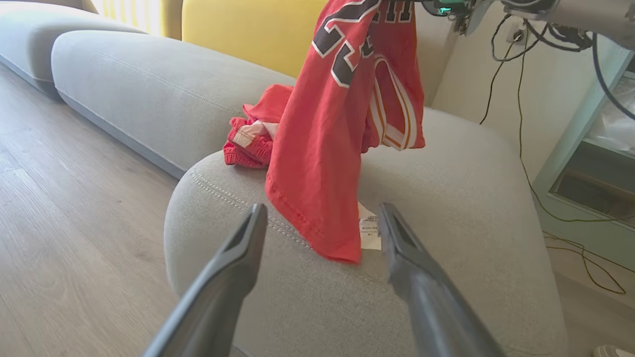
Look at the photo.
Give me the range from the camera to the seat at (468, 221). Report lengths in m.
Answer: 0.388
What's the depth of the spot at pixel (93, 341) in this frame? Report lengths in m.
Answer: 0.497
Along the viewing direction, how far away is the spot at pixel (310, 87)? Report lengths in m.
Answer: 0.272
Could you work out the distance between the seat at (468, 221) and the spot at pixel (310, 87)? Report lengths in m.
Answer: 0.294
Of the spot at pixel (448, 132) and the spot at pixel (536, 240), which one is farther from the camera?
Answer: spot at pixel (448, 132)
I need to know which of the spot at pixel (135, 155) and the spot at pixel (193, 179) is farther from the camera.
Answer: spot at pixel (135, 155)
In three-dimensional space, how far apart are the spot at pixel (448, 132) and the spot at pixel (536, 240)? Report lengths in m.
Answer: 0.454
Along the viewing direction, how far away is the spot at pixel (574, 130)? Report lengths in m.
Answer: 1.082
